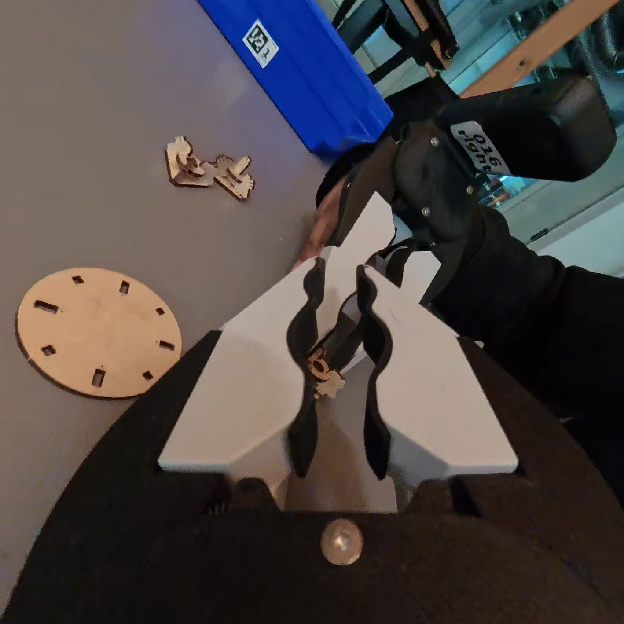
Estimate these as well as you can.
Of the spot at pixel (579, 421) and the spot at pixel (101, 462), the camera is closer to the spot at pixel (101, 462).
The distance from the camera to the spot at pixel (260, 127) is 37cm.
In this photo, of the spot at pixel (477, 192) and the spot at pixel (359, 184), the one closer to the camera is the spot at pixel (359, 184).
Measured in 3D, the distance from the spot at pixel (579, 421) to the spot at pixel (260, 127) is 43cm.
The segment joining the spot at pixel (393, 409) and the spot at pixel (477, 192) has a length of 20cm.
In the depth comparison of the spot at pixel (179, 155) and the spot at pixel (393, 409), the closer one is the spot at pixel (393, 409).
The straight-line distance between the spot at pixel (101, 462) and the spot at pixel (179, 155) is 19cm.
